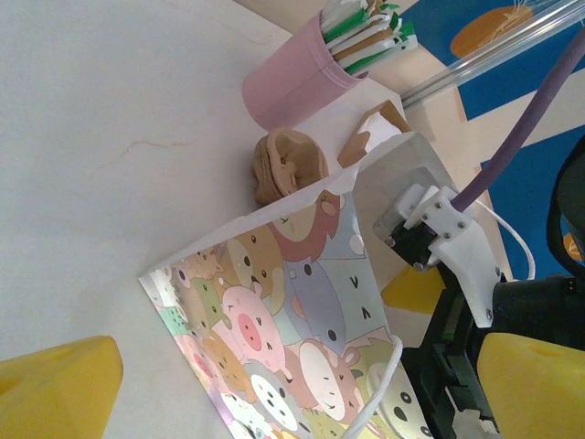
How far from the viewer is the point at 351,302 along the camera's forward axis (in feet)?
0.558

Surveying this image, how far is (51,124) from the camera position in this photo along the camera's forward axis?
1.107 feet

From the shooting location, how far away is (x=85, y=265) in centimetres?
32.3

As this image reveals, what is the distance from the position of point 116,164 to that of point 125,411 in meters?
0.235

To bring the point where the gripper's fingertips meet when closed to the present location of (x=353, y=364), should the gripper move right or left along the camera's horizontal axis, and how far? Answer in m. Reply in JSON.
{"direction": "right", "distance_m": 0.030}

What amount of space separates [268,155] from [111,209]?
18.4 centimetres

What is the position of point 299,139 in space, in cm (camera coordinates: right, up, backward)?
(0.8, 10.7, -48.2)

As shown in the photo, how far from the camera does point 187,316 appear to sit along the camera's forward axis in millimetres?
307

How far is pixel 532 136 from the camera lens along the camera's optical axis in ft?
2.511

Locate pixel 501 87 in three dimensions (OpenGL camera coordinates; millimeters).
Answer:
(477, 302, -816)

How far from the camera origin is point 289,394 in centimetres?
24.6

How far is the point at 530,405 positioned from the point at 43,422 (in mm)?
97

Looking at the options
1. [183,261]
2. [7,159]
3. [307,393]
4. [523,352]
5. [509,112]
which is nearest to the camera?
[523,352]

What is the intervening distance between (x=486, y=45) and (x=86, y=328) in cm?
93.6

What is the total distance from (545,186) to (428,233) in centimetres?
72.4

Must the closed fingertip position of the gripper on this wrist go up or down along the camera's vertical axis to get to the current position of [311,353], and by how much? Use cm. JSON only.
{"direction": "down", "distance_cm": 4.2}

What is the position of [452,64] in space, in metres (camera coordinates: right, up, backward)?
(0.387, 0.374, -0.864)

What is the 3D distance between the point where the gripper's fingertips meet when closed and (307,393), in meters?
0.156

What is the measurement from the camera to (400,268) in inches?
11.27

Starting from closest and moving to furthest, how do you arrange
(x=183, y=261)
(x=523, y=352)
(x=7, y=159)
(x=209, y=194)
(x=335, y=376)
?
(x=523, y=352), (x=335, y=376), (x=183, y=261), (x=7, y=159), (x=209, y=194)

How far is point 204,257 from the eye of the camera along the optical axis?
243 millimetres

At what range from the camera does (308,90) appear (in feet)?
1.540

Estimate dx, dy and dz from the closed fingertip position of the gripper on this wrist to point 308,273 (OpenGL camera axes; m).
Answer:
(0.006, 0.007, -0.088)

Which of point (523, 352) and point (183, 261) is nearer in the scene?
point (523, 352)

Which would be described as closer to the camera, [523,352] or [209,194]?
[523,352]

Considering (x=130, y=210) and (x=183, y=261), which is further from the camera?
(x=130, y=210)

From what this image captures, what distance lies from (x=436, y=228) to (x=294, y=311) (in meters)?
0.088
